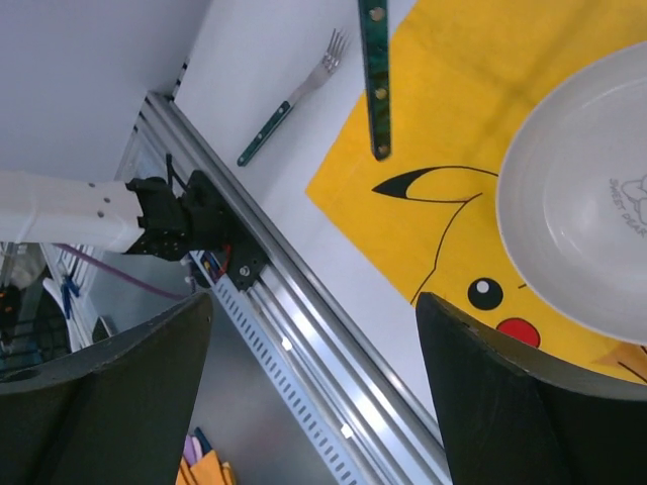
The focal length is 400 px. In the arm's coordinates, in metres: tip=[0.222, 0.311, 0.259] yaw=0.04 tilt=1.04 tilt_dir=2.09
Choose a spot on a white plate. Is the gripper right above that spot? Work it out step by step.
White plate: pixel (571, 191)
Where the gripper would land: (488, 269)
Offset right in the image ≈ 0.062 m
Offset up in the image ≈ 0.063 m
Image right, in the arm's axes = (cos(yaw), sin(yaw)) = (cos(0.04), sin(0.04)) = (0.999, 0.040)
Image up, in the arm's axes = (-sin(yaw), cos(yaw)) = (-0.040, 0.999)
Move = offset right · image right + offset up · image up = 0.062 · (0.999, 0.040) + 0.063 · (-0.040, 0.999) = (0.059, 0.065) m
New position = tip + move = (0.222, 0.311) + (0.059, 0.065) = (0.281, 0.376) m
Distance to move = √(0.059² + 0.065²) = 0.088 m
Lined up (within 0.02 m)? 0.088 ≥ 0.02, so no
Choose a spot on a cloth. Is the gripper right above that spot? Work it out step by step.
Cloth: pixel (475, 63)
Where the gripper would land: (488, 269)
Offset right in the image ≈ -0.010 m
Offset up in the image ≈ 0.180 m
Image right, in the arm's axes = (cos(yaw), sin(yaw)) = (cos(0.04), sin(0.04)) = (0.999, 0.040)
Image up, in the arm's axes = (-sin(yaw), cos(yaw)) = (-0.040, 0.999)
Move = offset right · image right + offset up · image up = -0.010 · (0.999, 0.040) + 0.180 · (-0.040, 0.999) = (-0.017, 0.179) m
New position = tip + move = (0.222, 0.311) + (-0.017, 0.179) = (0.205, 0.490) m
Distance to move = √((-0.017)² + 0.179²) = 0.180 m
Lined up (within 0.02 m)? 0.180 ≥ 0.02, so no
